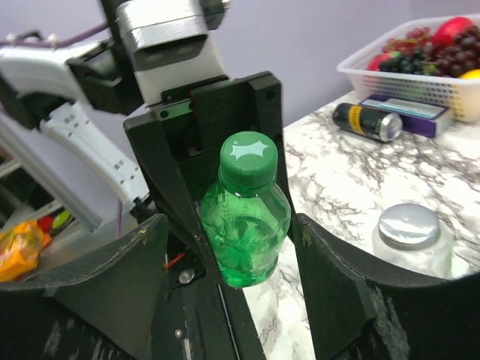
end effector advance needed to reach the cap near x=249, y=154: 2.5 centimetres
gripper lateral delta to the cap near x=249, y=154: 1.0 centimetres to the right
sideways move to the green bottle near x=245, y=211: 0.8 centimetres to the right
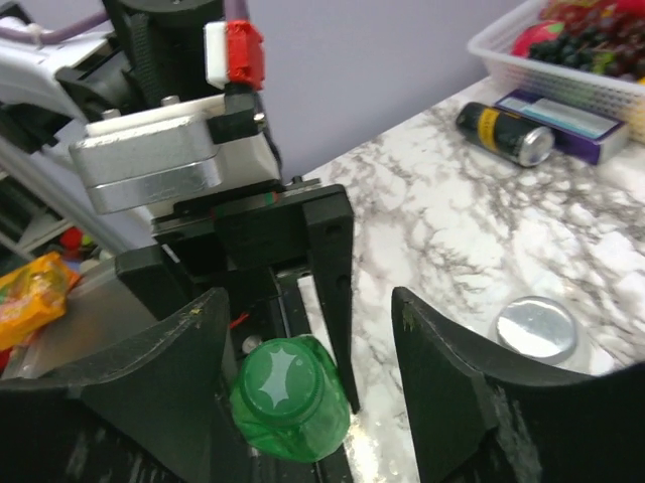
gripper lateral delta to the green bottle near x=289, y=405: 0.6 centimetres to the left
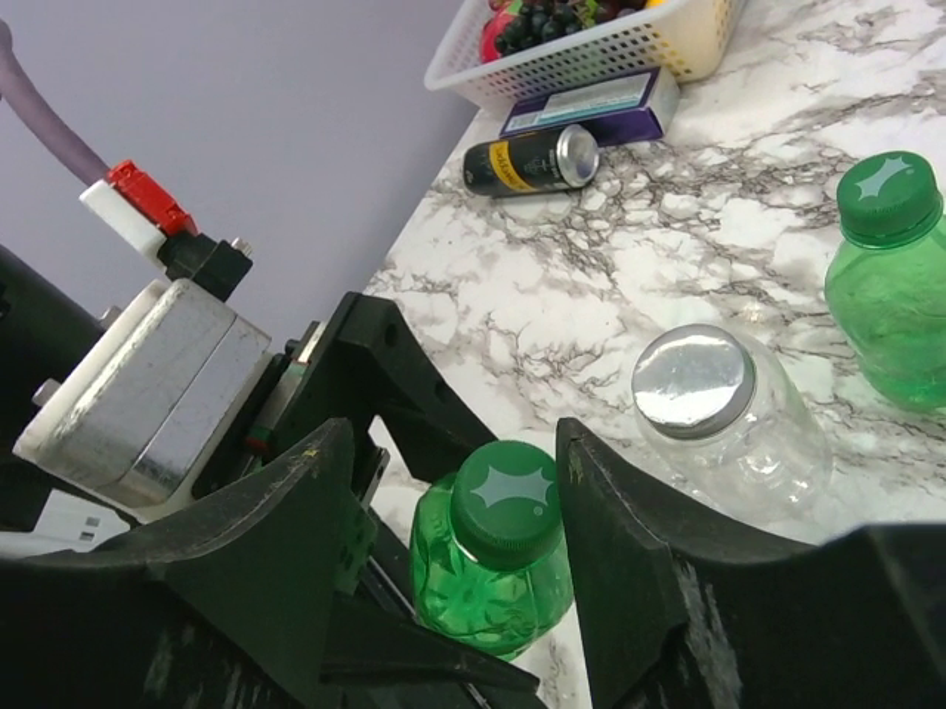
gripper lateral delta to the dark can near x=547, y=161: 7.5 centimetres to the right
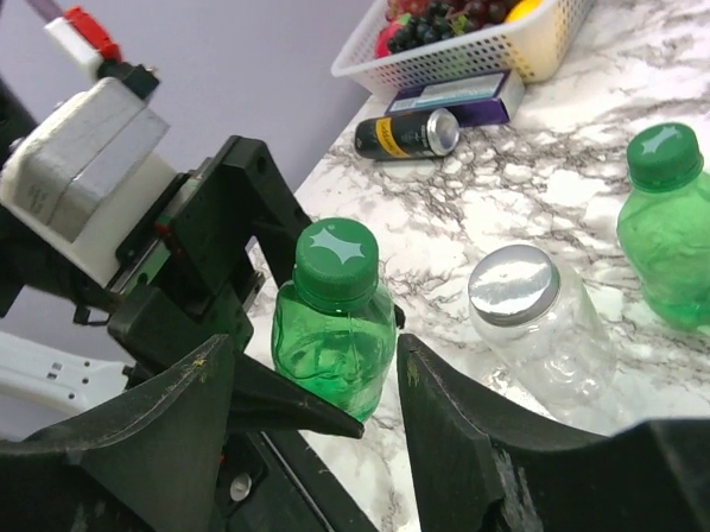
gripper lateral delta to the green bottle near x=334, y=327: 0.7 centimetres to the right
